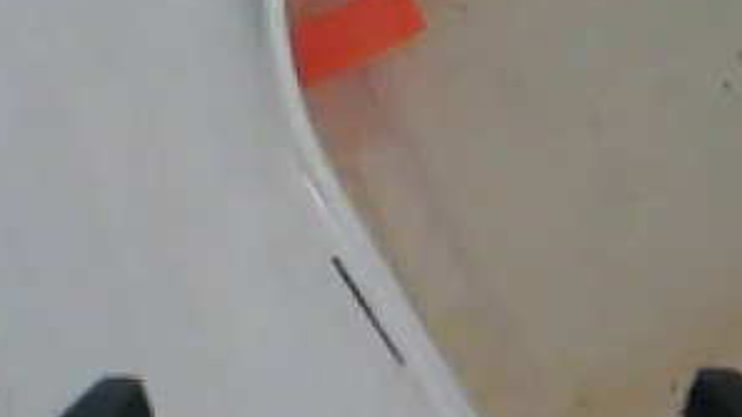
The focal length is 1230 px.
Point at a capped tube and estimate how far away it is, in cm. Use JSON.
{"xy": [358, 33], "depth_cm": 28.4}
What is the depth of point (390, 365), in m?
0.288
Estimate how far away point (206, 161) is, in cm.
28.4
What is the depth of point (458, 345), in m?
0.290
